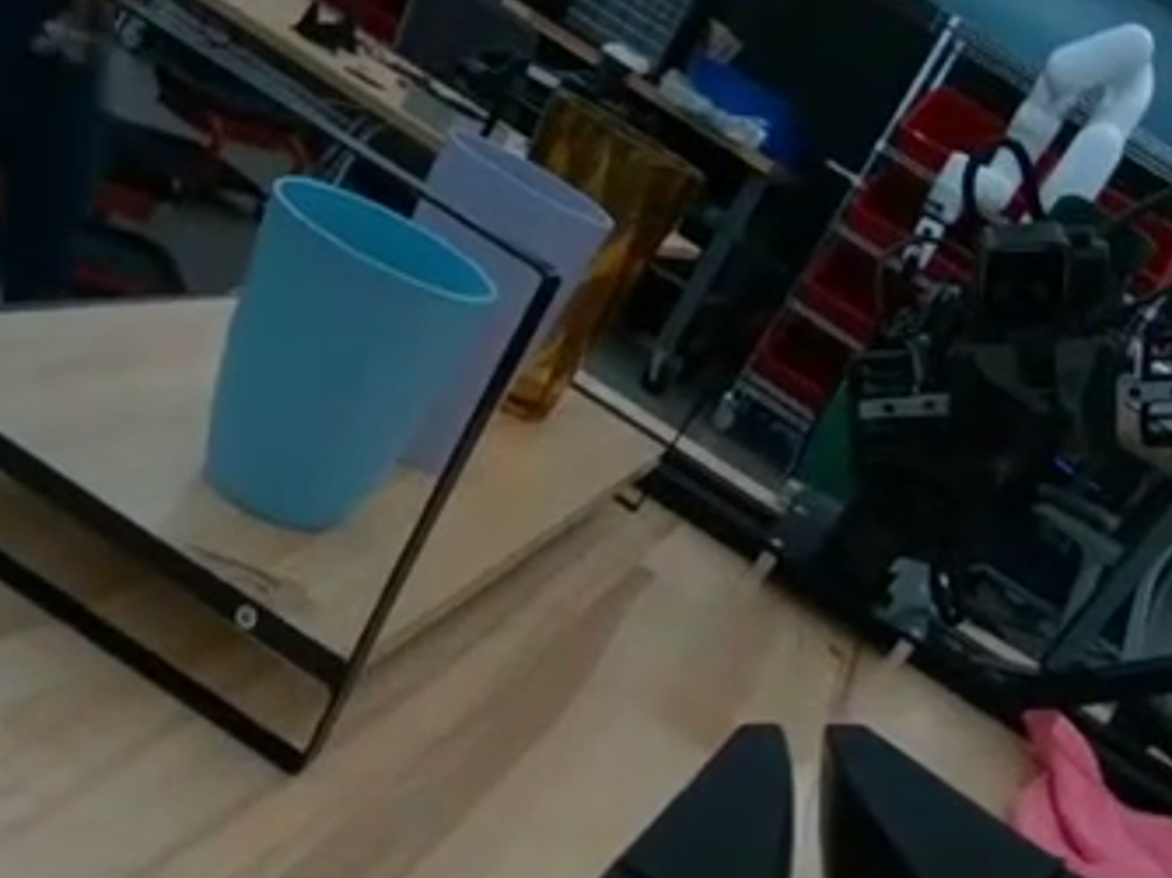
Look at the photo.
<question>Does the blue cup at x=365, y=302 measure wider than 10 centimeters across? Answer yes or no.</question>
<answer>No.</answer>
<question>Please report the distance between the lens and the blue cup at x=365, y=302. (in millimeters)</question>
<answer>Approximately 350 millimeters.</answer>
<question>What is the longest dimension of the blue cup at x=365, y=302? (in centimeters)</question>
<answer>11.9 centimeters.</answer>
